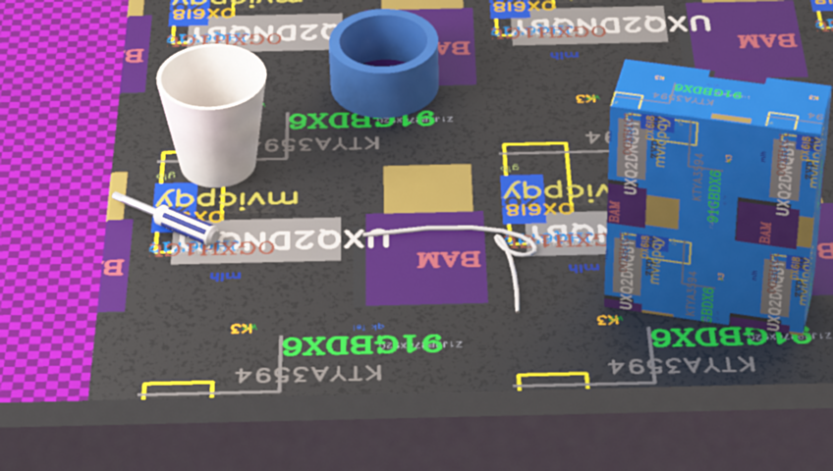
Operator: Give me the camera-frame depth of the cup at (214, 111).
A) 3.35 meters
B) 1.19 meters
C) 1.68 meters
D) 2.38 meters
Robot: D
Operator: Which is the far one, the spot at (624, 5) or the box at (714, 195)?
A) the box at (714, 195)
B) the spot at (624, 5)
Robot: B
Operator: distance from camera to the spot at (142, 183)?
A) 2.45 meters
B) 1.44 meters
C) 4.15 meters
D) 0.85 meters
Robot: A
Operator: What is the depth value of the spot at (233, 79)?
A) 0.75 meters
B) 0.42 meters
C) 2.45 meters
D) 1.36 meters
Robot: C
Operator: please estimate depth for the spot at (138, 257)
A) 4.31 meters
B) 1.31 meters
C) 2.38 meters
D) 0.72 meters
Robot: C
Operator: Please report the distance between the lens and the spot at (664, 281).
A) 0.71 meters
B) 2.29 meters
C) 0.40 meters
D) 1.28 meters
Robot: B
